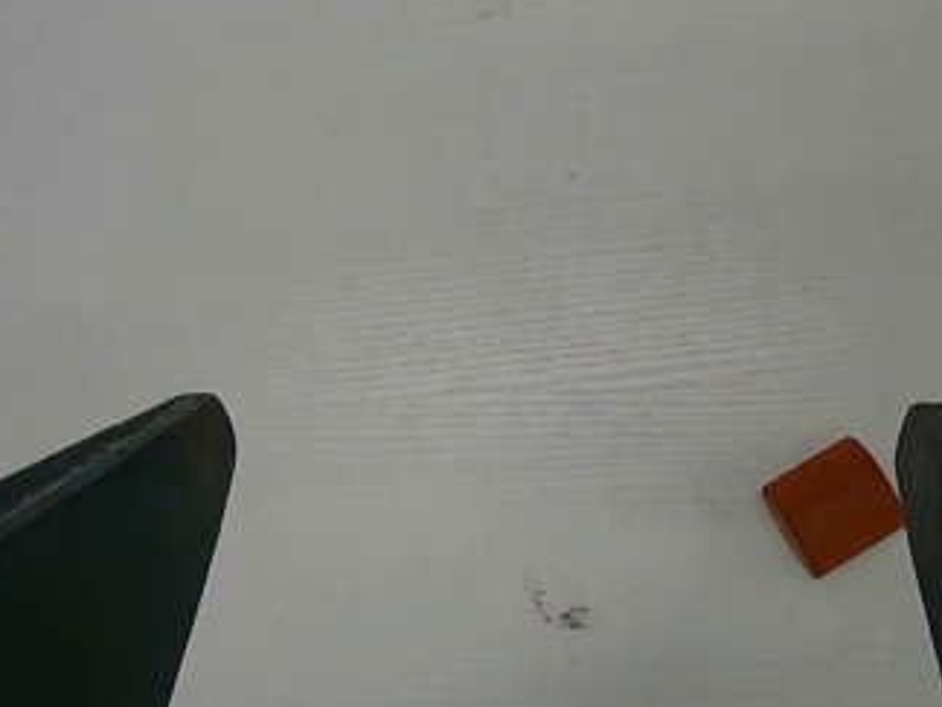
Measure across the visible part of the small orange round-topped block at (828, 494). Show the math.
Real size ≈ 2.9 cm
Edge pixels: (808, 461), (863, 553)
Size in the image = √((863 − 808)² + (553 − 461)²) = 107 px
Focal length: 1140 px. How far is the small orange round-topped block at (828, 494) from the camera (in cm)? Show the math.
Distance = focal length × real size ÷ size in the image = 1140 × 2.9 ÷ 107 = 30.9 cm
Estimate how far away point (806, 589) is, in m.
0.321
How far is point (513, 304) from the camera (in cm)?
33.9
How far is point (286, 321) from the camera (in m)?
0.341
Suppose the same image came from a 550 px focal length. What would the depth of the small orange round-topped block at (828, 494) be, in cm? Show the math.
Distance = focal length × real size ÷ size in the image = 550 × 2.9 ÷ 107 = 14.9 cm
